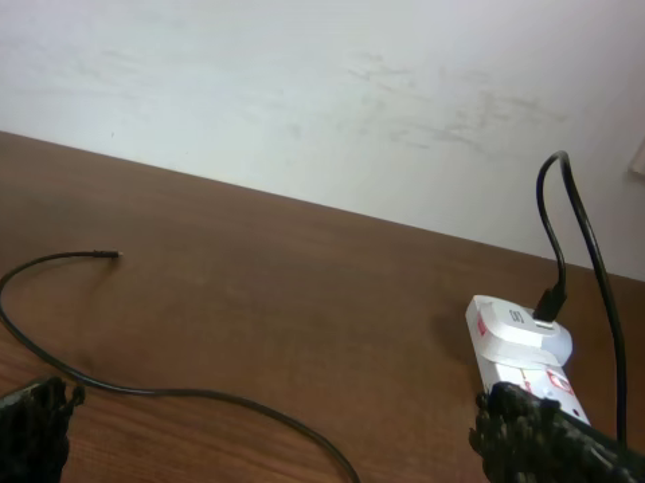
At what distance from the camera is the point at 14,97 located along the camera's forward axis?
1.966 ft

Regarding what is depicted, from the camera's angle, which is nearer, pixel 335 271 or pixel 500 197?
pixel 335 271

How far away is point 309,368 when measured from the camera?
345mm

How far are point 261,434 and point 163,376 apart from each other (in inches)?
3.23

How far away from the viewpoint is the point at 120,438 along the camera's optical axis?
0.837ft

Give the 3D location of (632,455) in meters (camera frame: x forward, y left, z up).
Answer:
(0.068, -0.045, -0.031)

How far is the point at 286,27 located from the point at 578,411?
1.618ft

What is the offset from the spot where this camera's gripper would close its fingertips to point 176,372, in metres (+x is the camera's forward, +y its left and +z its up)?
(0.215, 0.097, -0.061)

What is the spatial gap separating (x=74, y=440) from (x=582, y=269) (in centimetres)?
64.4

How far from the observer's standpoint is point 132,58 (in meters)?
0.56

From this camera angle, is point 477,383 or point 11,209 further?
point 11,209

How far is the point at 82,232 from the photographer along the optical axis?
43.6 cm

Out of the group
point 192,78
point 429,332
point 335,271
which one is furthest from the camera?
point 192,78

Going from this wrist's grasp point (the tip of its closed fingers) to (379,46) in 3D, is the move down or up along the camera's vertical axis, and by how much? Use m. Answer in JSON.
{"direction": "up", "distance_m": 0.271}

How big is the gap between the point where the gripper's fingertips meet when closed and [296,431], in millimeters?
219

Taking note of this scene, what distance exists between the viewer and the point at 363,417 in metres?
0.32

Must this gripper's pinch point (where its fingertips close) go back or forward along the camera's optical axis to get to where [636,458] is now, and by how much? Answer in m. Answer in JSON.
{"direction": "back", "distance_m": 0.027}

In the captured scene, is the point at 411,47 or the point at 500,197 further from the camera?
the point at 500,197

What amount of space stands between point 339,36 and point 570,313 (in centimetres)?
42.0

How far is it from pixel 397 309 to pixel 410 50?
0.31m

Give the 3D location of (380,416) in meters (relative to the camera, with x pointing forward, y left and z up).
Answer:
(0.321, -0.042, -0.127)

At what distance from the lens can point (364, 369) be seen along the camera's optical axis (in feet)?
1.18

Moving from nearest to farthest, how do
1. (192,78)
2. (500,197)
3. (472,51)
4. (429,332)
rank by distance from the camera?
1. (429,332)
2. (472,51)
3. (192,78)
4. (500,197)

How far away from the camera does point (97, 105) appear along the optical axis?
596mm

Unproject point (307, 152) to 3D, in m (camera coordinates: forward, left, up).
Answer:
(0.602, 0.022, 0.123)

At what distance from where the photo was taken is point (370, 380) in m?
0.35

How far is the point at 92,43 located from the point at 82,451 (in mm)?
533
